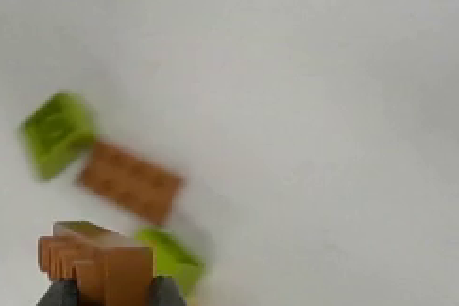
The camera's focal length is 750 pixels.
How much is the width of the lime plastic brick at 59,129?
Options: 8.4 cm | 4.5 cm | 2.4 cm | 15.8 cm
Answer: 4.5 cm
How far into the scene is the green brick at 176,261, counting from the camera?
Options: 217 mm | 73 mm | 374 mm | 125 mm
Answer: 374 mm
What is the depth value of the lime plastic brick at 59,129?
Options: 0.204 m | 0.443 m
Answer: 0.443 m
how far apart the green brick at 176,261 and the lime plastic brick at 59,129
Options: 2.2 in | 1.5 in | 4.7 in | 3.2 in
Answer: 4.7 in
